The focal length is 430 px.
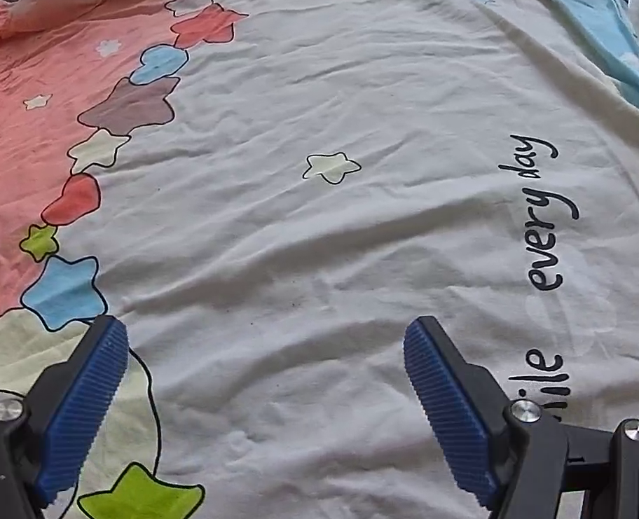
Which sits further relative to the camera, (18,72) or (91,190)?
(18,72)

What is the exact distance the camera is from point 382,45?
31.5 centimetres

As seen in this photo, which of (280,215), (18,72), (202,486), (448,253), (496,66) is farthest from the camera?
(18,72)

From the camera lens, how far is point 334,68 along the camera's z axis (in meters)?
0.31

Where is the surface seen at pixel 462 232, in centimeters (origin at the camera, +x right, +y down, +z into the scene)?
(7.6, -1.3, 21.9)

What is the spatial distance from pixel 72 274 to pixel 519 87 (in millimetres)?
335

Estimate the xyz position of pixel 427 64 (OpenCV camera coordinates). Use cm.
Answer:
(8.6, -14.5, 29.8)

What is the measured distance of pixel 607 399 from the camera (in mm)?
168

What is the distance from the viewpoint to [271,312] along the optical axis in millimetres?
213

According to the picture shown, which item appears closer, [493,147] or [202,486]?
[202,486]

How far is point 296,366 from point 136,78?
292 millimetres

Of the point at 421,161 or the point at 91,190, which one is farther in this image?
the point at 91,190

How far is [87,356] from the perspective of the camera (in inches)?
3.53

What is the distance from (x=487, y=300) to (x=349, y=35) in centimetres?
25.0

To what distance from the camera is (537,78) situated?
0.28 meters

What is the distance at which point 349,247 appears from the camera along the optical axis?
222 millimetres

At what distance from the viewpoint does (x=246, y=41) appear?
342mm

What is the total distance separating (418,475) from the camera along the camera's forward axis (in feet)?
0.54

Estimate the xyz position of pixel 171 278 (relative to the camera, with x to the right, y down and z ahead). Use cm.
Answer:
(-8.1, 1.1, 22.8)

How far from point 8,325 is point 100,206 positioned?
103 mm

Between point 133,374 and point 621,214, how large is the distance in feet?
0.95

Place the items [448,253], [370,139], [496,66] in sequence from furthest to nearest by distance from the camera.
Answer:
[496,66] → [370,139] → [448,253]

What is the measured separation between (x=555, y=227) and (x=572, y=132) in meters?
0.09
